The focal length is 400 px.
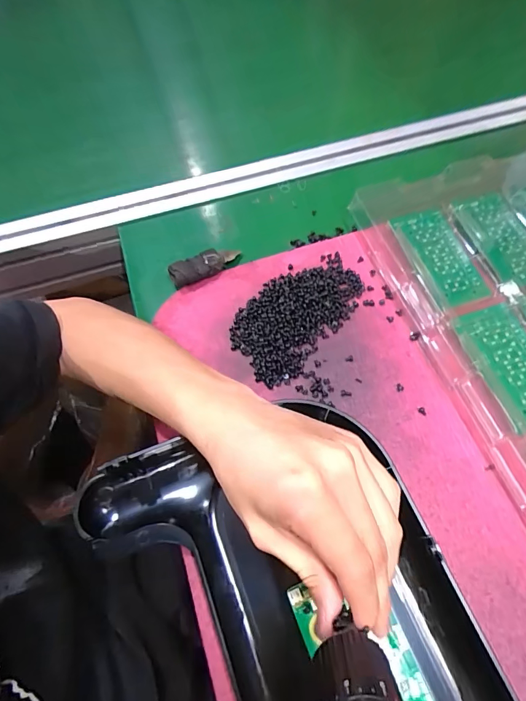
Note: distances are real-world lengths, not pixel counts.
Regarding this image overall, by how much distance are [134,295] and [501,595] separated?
1.251ft

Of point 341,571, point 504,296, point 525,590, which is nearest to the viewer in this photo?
point 341,571

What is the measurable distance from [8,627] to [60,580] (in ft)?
0.150

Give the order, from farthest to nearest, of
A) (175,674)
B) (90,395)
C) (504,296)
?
(90,395), (175,674), (504,296)

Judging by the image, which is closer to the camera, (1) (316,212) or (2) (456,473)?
(2) (456,473)

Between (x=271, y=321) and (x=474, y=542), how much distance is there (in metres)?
0.227

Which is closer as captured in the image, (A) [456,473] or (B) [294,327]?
(A) [456,473]

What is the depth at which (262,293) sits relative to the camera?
0.374 m

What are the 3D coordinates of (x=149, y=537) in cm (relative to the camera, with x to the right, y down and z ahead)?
(-7.7, 12.7, 27.2)

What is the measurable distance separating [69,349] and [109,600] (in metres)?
0.260

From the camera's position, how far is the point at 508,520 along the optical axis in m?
0.290

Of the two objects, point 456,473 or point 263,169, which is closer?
point 456,473

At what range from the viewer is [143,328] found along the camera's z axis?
0.320 m

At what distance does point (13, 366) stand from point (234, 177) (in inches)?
11.98

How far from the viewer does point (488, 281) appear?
37.1 centimetres

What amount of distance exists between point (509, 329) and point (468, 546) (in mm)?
180

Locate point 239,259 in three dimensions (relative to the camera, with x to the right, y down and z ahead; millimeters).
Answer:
(-23, -91, 405)

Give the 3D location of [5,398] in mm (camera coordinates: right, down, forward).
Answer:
(-193, 36, 302)

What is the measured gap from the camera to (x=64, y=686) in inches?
13.39

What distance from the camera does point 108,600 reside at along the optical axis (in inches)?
15.74

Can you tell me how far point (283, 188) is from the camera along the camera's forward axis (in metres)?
0.438

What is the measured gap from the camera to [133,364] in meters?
0.287

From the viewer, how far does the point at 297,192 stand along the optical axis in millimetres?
439
